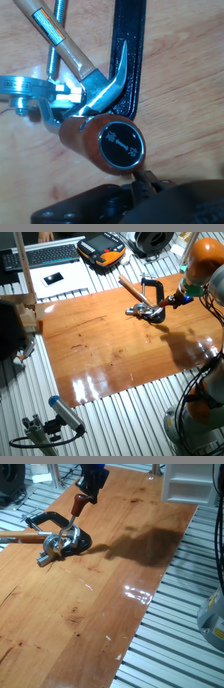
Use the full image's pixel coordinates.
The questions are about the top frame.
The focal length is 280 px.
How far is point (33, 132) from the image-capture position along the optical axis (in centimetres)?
41.4

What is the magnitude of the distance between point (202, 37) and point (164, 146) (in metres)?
0.17

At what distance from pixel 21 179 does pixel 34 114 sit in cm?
9.7

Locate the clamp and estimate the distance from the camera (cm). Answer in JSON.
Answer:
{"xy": [131, 56], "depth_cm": 41.5}

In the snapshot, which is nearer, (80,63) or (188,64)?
(80,63)

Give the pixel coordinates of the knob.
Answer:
(106, 144)

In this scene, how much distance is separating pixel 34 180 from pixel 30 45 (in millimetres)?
203

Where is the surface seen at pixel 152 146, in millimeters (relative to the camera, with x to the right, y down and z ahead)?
(59, 51, 421)

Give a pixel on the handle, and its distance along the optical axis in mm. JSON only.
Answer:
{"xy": [49, 28], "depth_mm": 380}

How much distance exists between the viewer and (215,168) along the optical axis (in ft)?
1.39

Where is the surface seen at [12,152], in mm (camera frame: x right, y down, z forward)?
(-147, 61, 410)

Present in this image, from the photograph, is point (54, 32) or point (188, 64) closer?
point (54, 32)

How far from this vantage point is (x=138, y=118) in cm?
42.2

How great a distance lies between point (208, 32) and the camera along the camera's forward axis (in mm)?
436

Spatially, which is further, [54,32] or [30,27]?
[30,27]

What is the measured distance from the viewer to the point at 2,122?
41.2 centimetres

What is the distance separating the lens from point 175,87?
428 millimetres

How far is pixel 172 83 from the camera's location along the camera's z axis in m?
0.43

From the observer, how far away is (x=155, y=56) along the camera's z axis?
430 mm

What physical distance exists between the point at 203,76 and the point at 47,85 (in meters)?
0.23
